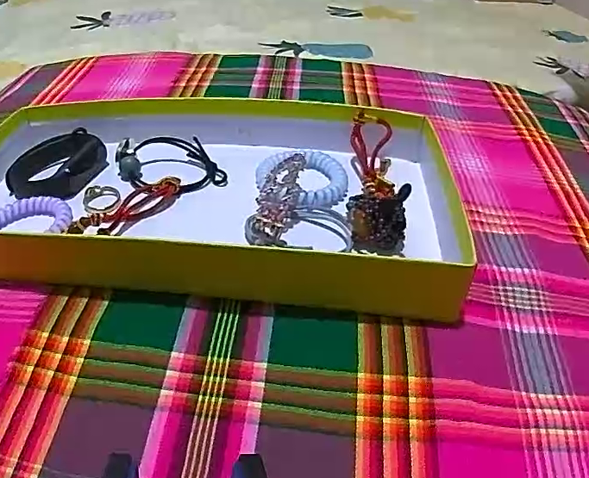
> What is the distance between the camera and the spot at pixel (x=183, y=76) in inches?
18.0
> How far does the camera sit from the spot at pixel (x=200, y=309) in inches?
9.0
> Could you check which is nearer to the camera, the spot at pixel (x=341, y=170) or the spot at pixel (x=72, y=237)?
spot at pixel (x=72, y=237)
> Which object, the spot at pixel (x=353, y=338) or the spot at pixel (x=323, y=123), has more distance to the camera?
spot at pixel (x=323, y=123)
